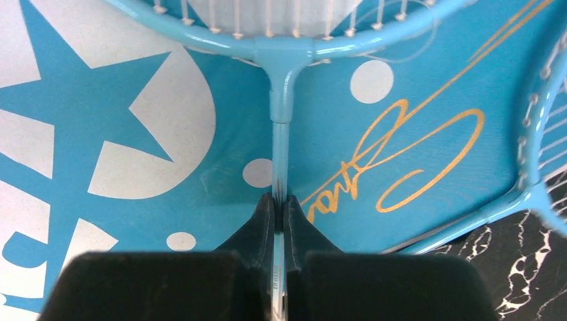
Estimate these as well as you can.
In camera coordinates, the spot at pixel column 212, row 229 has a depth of 16 cm.
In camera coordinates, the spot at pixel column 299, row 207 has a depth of 12 cm.
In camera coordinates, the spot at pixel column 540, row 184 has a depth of 16 cm.
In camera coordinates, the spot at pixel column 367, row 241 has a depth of 17 cm.
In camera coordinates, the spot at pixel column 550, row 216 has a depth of 19 cm.
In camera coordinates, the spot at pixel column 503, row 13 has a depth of 11 cm.
